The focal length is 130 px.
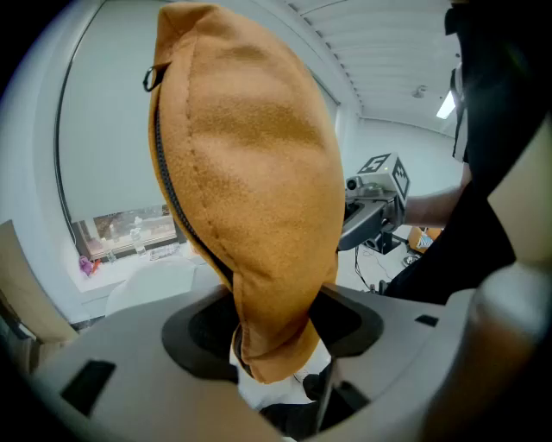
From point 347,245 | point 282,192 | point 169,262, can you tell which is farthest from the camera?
point 169,262

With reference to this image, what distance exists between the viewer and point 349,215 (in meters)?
0.190

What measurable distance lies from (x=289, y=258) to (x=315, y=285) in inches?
1.17

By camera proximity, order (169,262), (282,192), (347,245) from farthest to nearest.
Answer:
(169,262) > (347,245) > (282,192)

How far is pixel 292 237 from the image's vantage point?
2.61 inches

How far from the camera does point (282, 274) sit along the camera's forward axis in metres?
0.066

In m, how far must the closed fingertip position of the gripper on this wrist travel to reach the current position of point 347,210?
0.155

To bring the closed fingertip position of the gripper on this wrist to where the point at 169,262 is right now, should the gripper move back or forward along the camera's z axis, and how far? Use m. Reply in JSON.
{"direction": "forward", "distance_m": 0.595}

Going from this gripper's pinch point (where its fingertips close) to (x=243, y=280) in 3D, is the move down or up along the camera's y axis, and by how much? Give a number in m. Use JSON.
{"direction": "up", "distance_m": 0.022}

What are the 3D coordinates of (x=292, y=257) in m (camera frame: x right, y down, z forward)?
(0.009, 0.020, 0.067)

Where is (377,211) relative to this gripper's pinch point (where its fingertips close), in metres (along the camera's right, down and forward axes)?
(0.122, -0.065, 0.032)

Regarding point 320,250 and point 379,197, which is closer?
point 320,250

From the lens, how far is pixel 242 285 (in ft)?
0.209

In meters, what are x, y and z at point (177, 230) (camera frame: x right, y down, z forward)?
(-0.863, 0.094, 0.976)

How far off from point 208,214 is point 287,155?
0.047 metres

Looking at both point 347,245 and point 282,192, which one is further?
point 347,245

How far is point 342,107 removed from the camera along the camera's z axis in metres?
1.948

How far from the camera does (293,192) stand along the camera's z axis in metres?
0.063

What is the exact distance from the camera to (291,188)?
0.062 m

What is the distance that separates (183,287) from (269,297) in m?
0.942

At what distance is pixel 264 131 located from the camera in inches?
2.16

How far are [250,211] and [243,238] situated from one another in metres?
0.013

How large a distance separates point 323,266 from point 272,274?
0.115 feet

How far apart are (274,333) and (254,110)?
0.448 feet

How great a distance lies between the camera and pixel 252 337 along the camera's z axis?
77 millimetres

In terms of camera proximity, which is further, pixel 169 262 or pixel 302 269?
pixel 169 262

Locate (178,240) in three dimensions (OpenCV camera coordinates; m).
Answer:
(-0.879, 0.182, 1.001)
